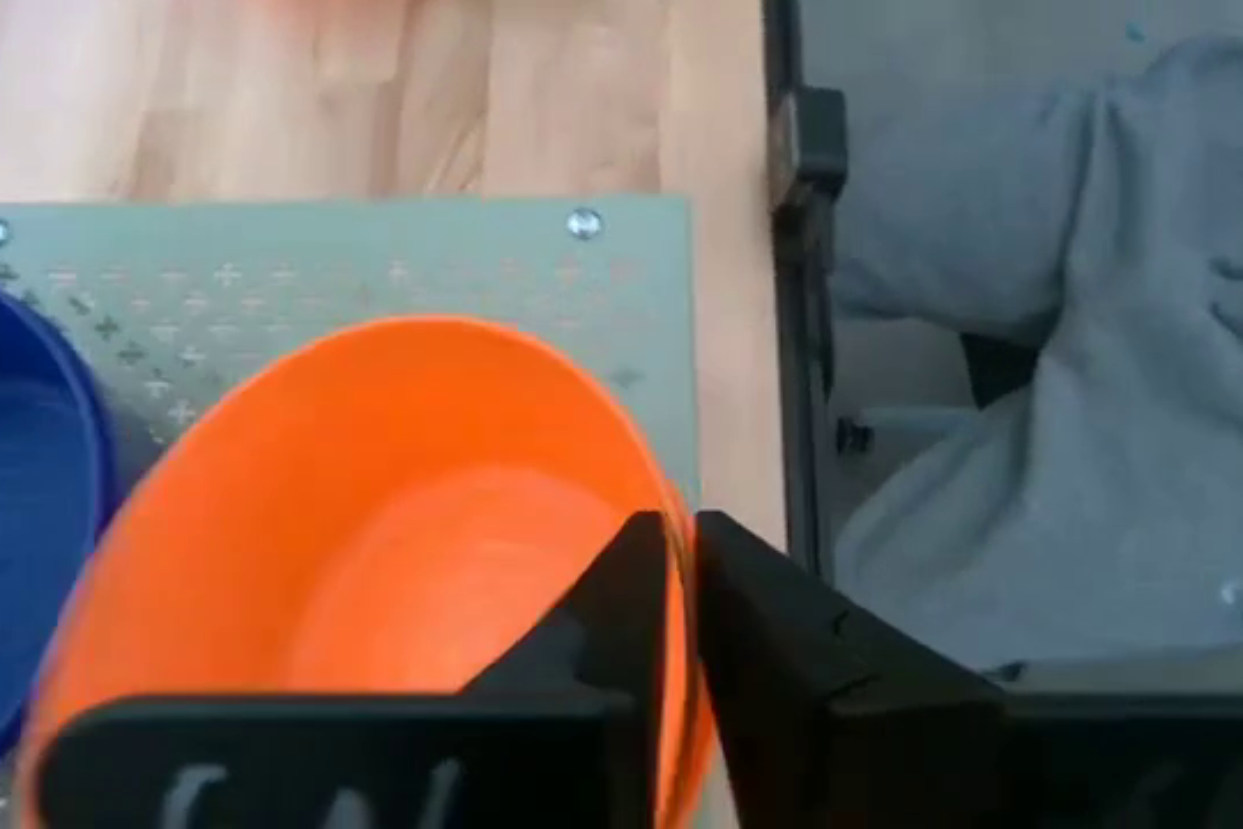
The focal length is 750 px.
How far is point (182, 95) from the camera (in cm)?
40.2
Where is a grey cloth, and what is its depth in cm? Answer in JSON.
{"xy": [1073, 346], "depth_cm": 57.1}
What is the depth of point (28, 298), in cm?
20.5
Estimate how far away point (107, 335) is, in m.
0.202
